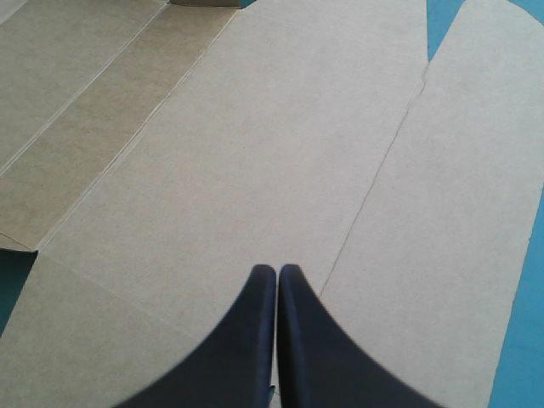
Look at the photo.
Prompt: distance the flat lid at x=256, y=170 and the point at x=479, y=78
(Unit: cm) Tell me briefly.
Response: Roughly 18.9 centimeters in a straight line.

Prompt: Estimate the distance between the camera and the flat lid at x=256, y=170. (Unit: cm) Tell me briefly.
Response: Close to 30.9 centimeters.

Prompt: Can you tell how far the point at x=91, y=282 is from the camera, in cm? Tell me briefly.
Response: 27.5 centimeters from the camera.

